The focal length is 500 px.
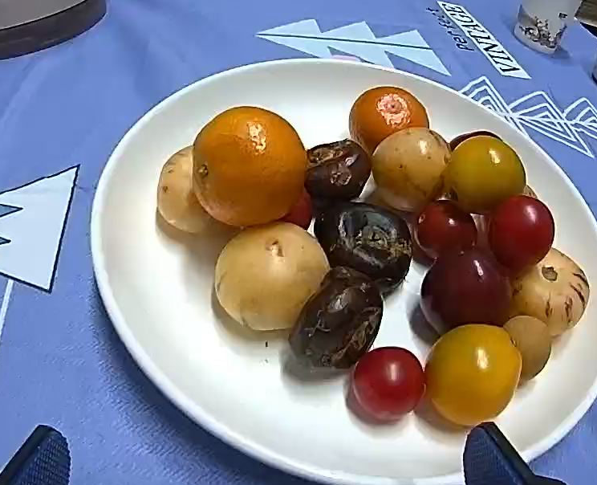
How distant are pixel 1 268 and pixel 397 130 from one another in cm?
21.7

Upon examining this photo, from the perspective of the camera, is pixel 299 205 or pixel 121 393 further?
pixel 299 205

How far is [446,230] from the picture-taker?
0.225 meters

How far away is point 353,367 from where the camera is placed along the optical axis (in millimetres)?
196

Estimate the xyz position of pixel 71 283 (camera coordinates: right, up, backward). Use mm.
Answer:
(-108, -18, -217)

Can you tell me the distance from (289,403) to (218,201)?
8.1 centimetres

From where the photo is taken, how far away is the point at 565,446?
18.8 cm

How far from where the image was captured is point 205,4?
436mm

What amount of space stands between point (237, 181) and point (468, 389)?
0.367 ft

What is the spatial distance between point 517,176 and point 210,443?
174mm

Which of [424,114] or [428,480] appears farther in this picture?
[424,114]

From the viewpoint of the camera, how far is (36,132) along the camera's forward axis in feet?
0.954

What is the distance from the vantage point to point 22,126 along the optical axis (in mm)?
294

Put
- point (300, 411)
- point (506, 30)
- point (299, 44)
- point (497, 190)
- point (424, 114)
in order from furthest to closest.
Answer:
point (506, 30)
point (299, 44)
point (424, 114)
point (497, 190)
point (300, 411)

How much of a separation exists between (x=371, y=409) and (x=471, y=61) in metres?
0.368

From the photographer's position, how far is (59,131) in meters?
0.293

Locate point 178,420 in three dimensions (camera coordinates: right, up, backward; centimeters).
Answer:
(-4.7, -6.9, -18.0)

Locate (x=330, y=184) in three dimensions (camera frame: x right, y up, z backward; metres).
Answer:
(0.015, 0.027, -0.230)

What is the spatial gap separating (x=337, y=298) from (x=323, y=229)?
0.175 ft

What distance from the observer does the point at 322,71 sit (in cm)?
30.1

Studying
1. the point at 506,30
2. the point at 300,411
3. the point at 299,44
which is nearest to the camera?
the point at 300,411

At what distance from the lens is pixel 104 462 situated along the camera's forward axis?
0.538 ft

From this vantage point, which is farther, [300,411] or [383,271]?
[383,271]
